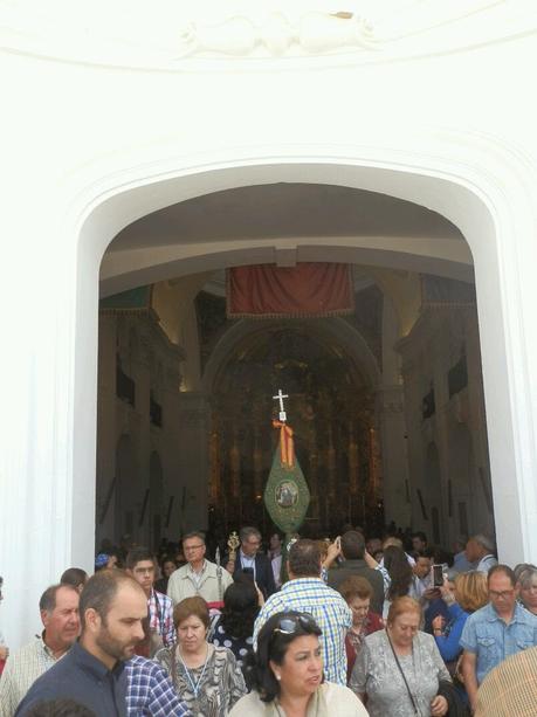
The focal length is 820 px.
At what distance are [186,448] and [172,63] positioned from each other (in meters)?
16.2

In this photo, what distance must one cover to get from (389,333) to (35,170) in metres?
16.2

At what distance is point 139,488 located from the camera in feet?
57.7

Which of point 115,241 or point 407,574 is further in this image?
point 115,241

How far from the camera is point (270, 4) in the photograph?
742 centimetres

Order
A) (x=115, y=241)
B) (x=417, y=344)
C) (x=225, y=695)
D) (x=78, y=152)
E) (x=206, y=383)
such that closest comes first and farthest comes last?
(x=225, y=695) < (x=78, y=152) < (x=115, y=241) < (x=417, y=344) < (x=206, y=383)

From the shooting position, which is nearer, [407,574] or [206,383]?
[407,574]

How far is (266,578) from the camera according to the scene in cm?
739

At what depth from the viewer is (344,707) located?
2.75 m

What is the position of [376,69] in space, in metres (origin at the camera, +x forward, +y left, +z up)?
(7.27, -0.96, 2.57)

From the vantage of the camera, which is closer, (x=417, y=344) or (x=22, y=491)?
(x=22, y=491)

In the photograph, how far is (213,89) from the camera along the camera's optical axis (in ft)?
23.9

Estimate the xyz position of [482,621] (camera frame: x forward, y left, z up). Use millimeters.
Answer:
(4430, -1162, -1429)

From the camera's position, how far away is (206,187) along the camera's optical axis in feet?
25.0

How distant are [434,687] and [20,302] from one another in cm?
431

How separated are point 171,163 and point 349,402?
17.9 metres

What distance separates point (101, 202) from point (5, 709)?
4.69m

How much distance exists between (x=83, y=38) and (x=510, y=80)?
12.2 ft

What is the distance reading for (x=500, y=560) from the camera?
6738 mm

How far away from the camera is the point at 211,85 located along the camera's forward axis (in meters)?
7.28

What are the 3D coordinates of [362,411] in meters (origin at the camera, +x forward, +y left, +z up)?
(24.00, -2.75, -1.55)

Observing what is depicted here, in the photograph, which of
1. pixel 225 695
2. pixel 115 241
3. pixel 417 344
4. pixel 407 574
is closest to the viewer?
pixel 225 695

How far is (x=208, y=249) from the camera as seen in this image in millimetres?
10500
